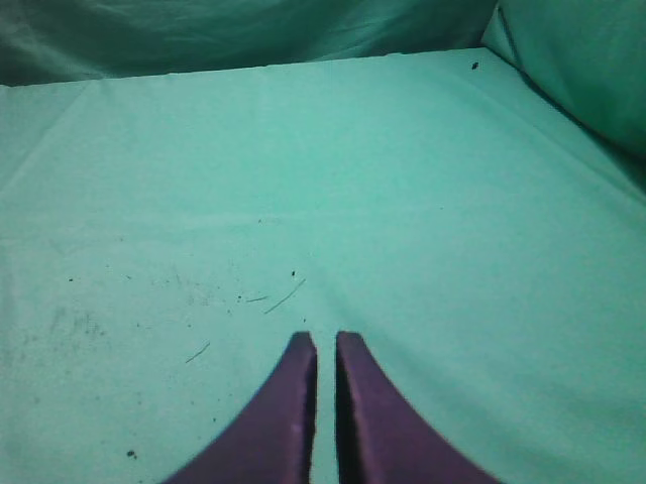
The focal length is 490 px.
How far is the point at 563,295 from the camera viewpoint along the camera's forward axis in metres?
0.290

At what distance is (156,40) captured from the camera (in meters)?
0.613

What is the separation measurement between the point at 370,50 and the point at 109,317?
18.22 inches

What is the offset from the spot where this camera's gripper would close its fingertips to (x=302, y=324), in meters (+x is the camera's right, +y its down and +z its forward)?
(-0.012, 0.033, 0.166)

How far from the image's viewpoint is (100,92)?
2.017 feet

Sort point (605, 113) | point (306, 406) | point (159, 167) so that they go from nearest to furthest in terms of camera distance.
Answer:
point (306, 406), point (605, 113), point (159, 167)

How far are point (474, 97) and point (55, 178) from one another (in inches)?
16.20

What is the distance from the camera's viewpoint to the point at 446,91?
528 millimetres

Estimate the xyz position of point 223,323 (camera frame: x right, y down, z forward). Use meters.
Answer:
(-0.060, 0.059, 0.293)

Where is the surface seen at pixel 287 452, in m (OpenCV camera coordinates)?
(-0.005, 0.032, 0.069)

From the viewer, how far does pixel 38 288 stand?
329 mm

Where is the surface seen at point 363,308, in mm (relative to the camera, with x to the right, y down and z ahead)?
(23, 50, 295)

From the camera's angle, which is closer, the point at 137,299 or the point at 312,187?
the point at 137,299

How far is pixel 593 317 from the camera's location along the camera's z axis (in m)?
0.276

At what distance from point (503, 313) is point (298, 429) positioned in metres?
0.234

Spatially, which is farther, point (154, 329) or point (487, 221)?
point (487, 221)

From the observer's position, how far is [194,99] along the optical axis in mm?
572

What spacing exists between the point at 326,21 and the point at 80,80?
0.330m

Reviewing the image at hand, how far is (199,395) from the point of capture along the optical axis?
0.834 ft

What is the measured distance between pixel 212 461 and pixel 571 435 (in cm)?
21.2

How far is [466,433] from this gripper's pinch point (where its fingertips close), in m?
0.145

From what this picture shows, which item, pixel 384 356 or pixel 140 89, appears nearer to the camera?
pixel 384 356

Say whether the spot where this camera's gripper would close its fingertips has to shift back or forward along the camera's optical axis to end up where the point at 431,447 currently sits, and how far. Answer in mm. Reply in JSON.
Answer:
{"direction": "back", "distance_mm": 50}

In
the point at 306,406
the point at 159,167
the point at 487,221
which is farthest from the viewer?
the point at 159,167

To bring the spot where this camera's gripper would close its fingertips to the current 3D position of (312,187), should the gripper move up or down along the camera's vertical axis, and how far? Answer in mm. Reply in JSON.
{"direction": "up", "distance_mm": 56}

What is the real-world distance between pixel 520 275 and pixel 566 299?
0.095 ft

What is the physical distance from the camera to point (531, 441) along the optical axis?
0.224 meters
